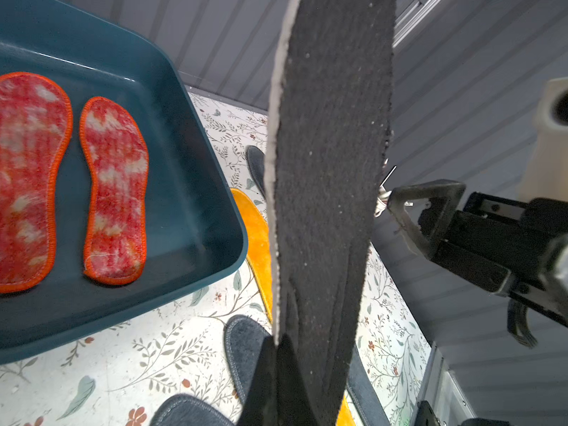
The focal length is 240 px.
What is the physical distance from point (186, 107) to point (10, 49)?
0.628ft

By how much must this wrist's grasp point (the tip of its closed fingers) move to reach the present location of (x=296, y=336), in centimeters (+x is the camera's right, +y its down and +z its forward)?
(0.8, -0.5, -0.1)

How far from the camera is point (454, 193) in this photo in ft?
0.667

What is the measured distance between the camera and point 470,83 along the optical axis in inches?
22.32

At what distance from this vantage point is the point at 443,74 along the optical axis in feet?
1.951

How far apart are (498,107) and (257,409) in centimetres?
73.0

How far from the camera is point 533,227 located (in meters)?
0.157

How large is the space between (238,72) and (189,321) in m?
0.485

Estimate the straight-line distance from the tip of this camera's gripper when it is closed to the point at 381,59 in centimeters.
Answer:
11.8

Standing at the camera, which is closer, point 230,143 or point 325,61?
point 325,61

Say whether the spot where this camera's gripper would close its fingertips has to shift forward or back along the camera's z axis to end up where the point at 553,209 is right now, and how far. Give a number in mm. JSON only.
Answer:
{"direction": "forward", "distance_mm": 54}

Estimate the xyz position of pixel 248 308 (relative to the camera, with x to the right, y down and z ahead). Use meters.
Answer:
(-0.050, 0.124, 0.330)

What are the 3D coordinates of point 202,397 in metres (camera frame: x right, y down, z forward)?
(-0.085, 0.178, 0.243)

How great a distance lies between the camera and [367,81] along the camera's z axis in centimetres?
9.7

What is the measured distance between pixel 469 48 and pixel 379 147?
662mm

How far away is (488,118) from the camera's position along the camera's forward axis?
1.823ft

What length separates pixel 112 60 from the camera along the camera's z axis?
332 millimetres

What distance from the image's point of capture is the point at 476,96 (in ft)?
1.851

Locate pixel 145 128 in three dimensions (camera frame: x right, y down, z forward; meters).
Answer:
(-0.204, -0.116, 0.343)

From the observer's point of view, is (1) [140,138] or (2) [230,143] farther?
(2) [230,143]

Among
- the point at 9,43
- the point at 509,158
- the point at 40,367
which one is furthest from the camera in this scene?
the point at 509,158

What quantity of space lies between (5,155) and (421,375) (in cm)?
77.0

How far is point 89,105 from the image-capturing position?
0.287 m

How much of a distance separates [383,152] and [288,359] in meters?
0.101

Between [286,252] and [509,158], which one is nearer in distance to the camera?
[286,252]

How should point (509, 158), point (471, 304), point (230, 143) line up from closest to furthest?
point (230, 143) → point (509, 158) → point (471, 304)

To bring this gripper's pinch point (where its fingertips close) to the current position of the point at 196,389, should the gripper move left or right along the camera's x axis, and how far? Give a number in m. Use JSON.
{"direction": "left", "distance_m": 0.087}
